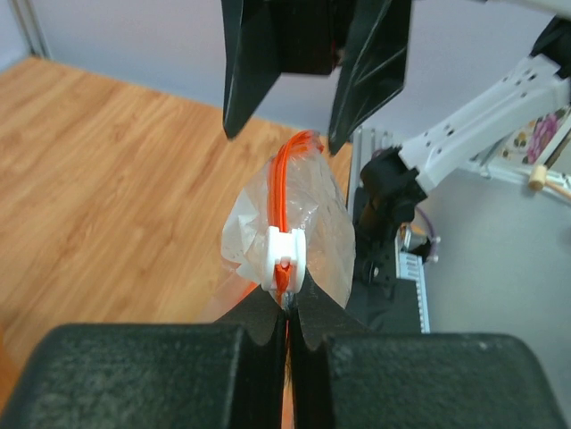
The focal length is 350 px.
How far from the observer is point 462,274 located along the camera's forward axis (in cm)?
55.7

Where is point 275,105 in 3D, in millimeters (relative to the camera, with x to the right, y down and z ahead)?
(-36, -250, 778)

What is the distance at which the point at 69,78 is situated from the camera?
70.2cm

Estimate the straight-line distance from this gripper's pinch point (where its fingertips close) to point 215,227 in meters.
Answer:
0.396

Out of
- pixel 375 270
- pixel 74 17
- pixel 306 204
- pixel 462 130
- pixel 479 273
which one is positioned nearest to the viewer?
pixel 306 204

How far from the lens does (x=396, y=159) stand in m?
0.472

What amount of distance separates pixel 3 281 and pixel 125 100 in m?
0.414

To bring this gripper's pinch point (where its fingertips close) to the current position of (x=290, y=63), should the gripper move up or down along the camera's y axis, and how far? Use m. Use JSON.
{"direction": "up", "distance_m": 0.125}

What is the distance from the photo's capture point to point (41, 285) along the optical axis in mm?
420

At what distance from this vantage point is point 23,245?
17.67 inches

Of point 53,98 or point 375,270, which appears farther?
point 53,98

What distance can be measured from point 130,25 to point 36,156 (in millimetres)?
337

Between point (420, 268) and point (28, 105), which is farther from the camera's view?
point (28, 105)

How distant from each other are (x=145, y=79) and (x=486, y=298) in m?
0.804

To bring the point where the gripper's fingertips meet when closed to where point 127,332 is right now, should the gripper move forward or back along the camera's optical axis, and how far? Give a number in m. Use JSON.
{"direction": "back", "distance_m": 0.116}

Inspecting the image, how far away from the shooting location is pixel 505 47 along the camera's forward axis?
62.1cm

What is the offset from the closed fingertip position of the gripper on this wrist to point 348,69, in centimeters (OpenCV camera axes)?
(2.9, -9.2, 1.9)

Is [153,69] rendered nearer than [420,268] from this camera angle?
No

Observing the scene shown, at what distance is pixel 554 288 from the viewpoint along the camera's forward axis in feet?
1.892

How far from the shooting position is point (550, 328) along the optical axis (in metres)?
0.522

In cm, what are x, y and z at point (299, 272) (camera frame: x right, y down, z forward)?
(0.2, 1.7, 10.5)

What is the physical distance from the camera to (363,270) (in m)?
0.515

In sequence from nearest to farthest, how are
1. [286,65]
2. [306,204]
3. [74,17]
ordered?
[306,204]
[286,65]
[74,17]

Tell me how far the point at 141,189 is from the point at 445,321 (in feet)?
1.636

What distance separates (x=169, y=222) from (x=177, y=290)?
0.380 ft

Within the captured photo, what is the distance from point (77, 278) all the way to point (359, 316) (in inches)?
14.59

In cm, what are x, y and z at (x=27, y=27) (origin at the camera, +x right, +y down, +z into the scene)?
(-55.2, -39.6, 72.0)
